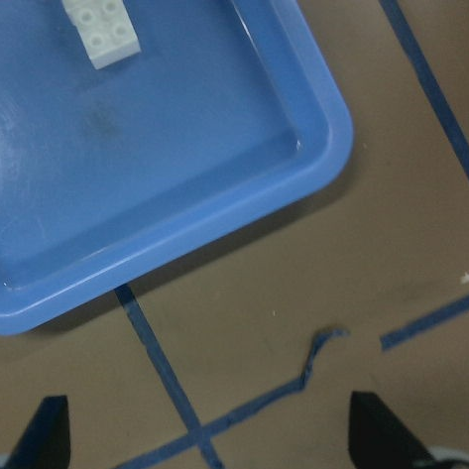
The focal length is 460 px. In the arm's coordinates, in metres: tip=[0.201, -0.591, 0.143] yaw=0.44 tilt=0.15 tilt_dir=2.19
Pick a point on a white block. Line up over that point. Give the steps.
White block: pixel (103, 24)
Where the gripper would land: (197, 332)
Error right in the image ≈ -0.054 m
Error up in the image ≈ 0.192 m
Image right, in the arm's axes = (cos(yaw), sin(yaw)) = (cos(0.44), sin(0.44)) = (0.905, 0.426)
Image up, in the arm's axes = (-sin(yaw), cos(yaw)) = (-0.426, 0.905)
Move = error right · image right + error up · image up = -0.054 · (0.905, 0.426) + 0.192 · (-0.426, 0.905) = (-0.131, 0.151) m
New position = tip + move = (0.201, -0.591) + (-0.131, 0.151) = (0.070, -0.440) m
Distance to move = √((-0.131)² + 0.151²) = 0.200 m
Already lined up (within 0.02 m)? 0.200 ≥ 0.02, so no
